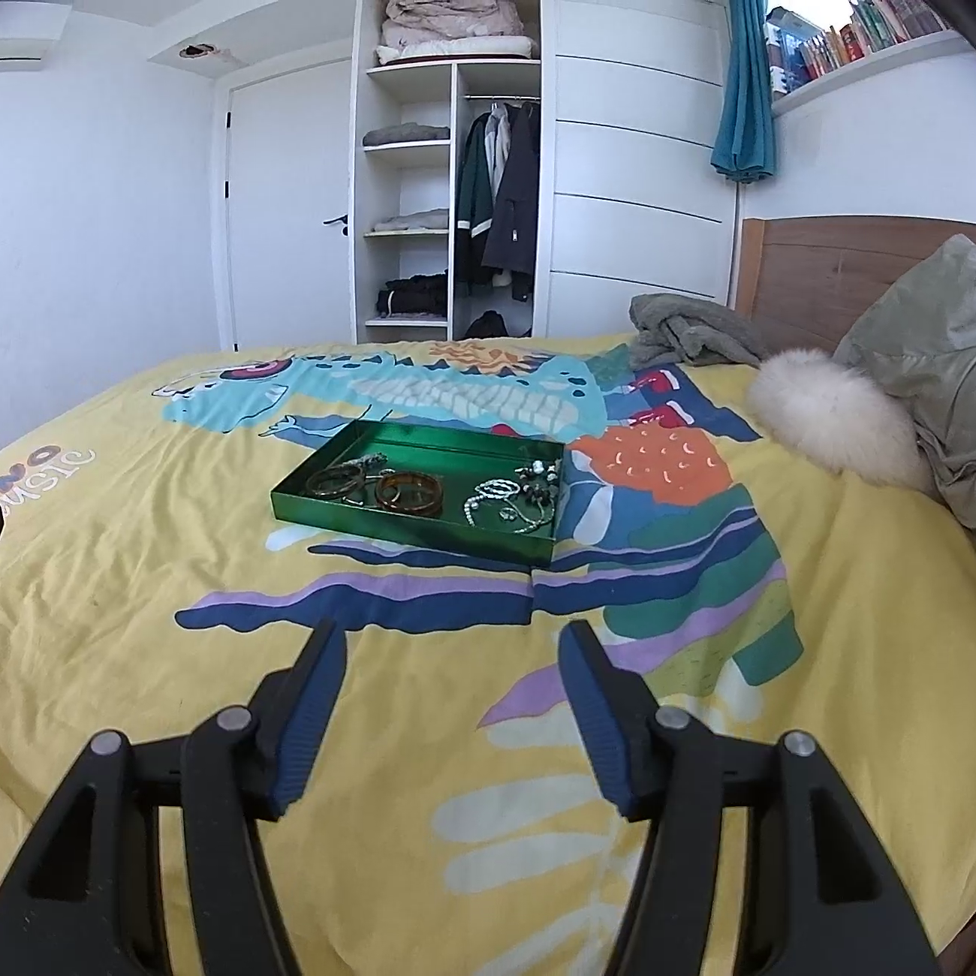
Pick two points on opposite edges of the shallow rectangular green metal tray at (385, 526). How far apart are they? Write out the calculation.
Physical size ~ 30.6 cm
Opposite edges: (300, 464), (557, 507)
Size in the image = sqrt((557 - 300)**2 + (507 - 464)**2) = 261 px
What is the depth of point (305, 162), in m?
1.817
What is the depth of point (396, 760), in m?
0.250
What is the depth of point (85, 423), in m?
0.774
